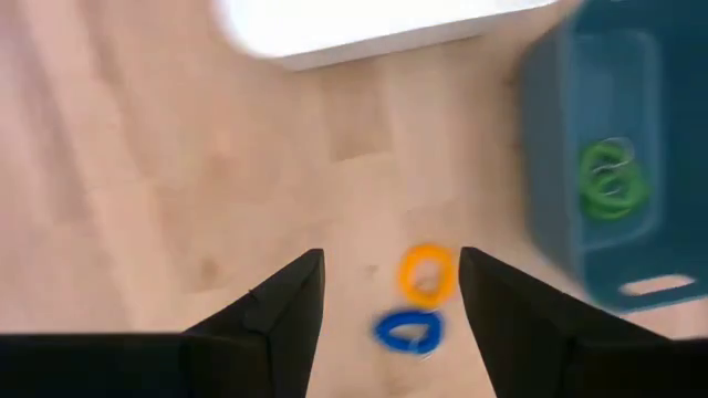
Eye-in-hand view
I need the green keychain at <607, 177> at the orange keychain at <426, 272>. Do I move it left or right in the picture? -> left
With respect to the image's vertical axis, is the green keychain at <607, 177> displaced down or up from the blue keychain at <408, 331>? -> up
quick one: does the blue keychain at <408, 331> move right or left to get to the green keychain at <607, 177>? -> right
